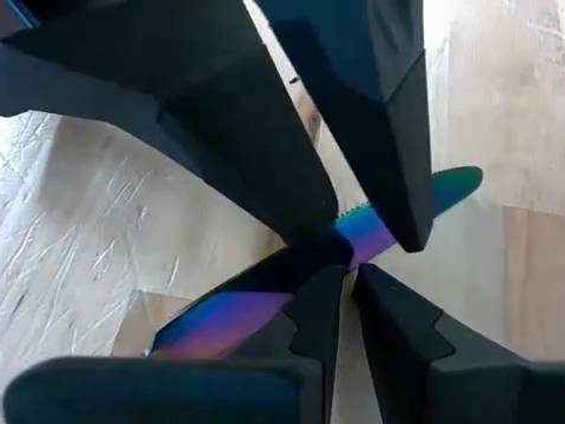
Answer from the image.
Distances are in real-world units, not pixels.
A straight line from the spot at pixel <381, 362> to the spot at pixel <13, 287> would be 11 centimeters long.
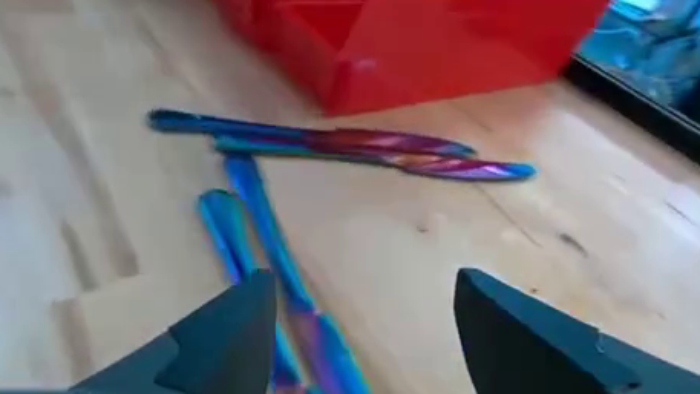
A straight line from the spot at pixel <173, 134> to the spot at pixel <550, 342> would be 29 centimeters long.
